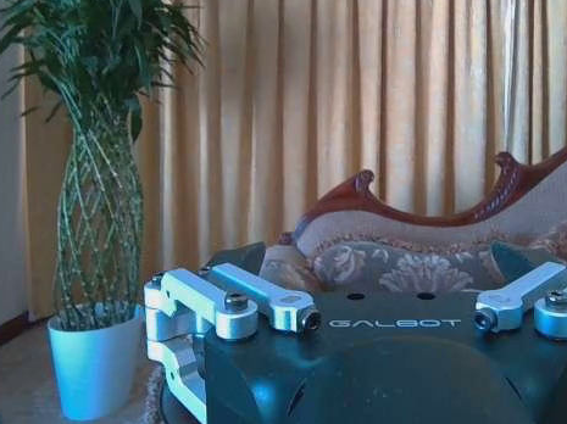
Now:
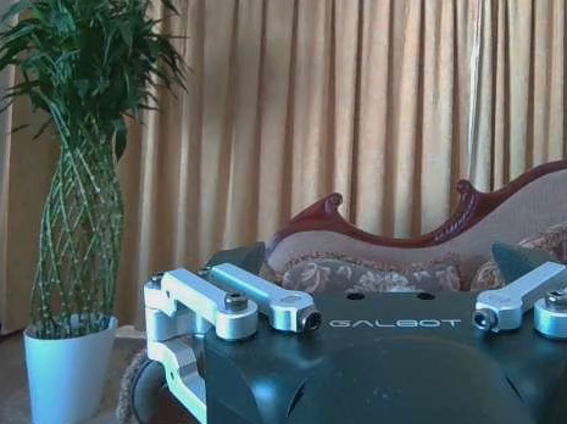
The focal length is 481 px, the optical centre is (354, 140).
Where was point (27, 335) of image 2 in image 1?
[51, 327]
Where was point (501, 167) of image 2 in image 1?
[540, 137]
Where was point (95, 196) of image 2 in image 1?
[112, 181]
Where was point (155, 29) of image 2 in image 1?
[165, 0]
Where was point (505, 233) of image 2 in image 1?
[552, 208]
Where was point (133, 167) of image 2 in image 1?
[151, 148]
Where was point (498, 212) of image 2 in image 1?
[542, 186]
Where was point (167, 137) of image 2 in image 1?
[185, 115]
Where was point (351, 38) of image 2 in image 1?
[375, 3]
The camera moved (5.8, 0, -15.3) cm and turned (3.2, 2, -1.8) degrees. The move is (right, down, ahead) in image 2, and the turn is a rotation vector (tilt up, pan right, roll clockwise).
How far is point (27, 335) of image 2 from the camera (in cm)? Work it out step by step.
In image 1: (51, 327)
Lens distortion: small
Without the rotation = (51, 327) rotated by (-3.2, -2, 1.8) degrees = (13, 353)
Shift in y = 353 - 335 = 18 px
Pixels from centre = 353 - 140 = 213 px
Depth = (focal length * move down - pixels from centre * move ahead) / shift = (481 * 0 - 213 * (-15.3)) / 18 = (0 - (-3258.9)) / 18 = 3258.9 / 18 = 181.1 cm
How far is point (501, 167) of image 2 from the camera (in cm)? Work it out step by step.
In image 1: (540, 137)
Lens distortion: small
Without the rotation = (540, 137) rotated by (-3.2, -2, 1.8) degrees = (521, 169)
Shift in x = 521 - 501 = 20 px
Pixels from centre = 521 - 354 = 167 px
Depth = (focal length * move right - pixels from centre * move ahead) / shift = (481 * 5.8 - 167 * (-15.3)) / 20 = (2789.8 - (-2555.1)) / 20 = 5344.9 / 20 = 267.2 cm
